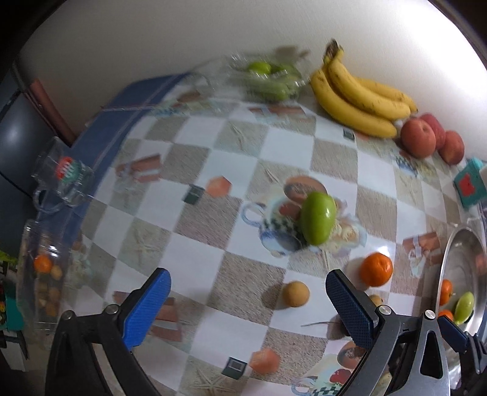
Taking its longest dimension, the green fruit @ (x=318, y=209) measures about 5.2 cm.
